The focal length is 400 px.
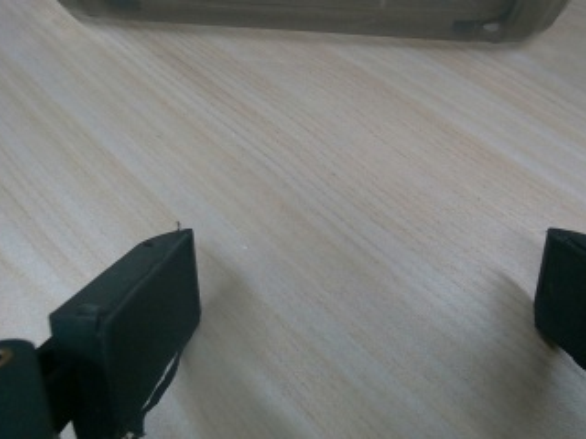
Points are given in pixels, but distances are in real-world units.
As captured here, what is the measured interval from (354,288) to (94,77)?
0.120 metres

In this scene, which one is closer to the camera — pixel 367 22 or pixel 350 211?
pixel 350 211

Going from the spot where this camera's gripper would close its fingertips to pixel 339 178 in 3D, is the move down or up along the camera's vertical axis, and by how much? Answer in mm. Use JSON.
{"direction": "up", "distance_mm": 19}

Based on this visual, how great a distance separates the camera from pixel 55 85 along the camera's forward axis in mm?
149

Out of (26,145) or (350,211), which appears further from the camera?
(26,145)

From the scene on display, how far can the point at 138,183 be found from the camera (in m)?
0.125

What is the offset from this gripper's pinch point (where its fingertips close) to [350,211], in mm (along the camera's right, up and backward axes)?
(-3, 9, -2)

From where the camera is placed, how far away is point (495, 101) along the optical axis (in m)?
0.128

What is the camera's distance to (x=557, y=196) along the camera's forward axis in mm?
109

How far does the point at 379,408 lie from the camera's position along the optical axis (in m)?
0.088

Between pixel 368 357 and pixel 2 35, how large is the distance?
181mm

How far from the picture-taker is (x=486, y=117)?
0.409 feet

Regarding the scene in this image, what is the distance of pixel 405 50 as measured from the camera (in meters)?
0.143

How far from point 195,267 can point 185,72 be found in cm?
8.8

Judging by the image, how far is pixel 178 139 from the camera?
0.132 m

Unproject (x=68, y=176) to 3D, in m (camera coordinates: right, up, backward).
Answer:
(-0.068, 0.013, -0.128)

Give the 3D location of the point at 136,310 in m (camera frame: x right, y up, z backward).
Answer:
(-0.025, -0.015, -0.066)

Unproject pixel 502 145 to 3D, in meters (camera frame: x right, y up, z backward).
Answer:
(0.066, 0.023, -0.119)

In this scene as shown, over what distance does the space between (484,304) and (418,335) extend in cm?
1.9

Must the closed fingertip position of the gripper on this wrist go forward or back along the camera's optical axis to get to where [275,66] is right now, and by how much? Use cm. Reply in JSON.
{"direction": "forward", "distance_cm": 3.3}

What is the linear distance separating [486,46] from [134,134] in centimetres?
12.8

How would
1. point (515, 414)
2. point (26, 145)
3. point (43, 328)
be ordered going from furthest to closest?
point (26, 145), point (43, 328), point (515, 414)

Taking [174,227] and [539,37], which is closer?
[174,227]

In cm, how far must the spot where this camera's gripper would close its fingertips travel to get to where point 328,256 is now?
1.1

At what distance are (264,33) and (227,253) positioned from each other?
9.1 centimetres

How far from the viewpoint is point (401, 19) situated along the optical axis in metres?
0.150

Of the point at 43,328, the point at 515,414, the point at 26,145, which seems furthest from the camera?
the point at 26,145
